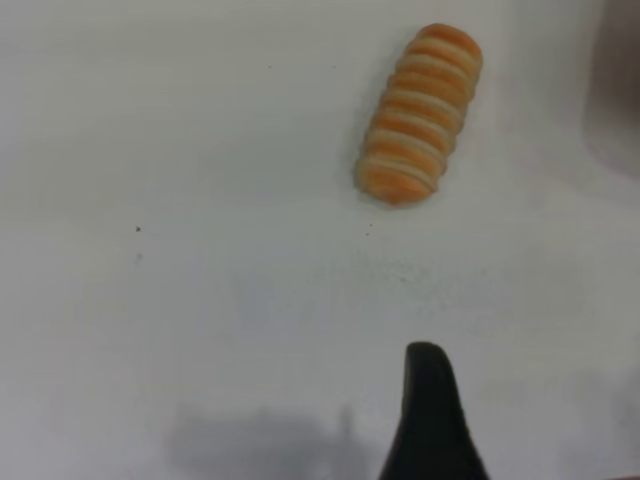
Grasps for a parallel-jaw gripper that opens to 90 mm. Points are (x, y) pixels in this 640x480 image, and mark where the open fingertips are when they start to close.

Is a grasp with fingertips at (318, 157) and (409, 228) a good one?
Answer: No

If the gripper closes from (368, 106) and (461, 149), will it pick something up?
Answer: Yes

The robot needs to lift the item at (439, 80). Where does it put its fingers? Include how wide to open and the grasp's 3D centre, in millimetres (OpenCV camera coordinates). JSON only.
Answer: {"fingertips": [[365, 100], [470, 141]], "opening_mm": 87, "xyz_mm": [71, -98, 475]}

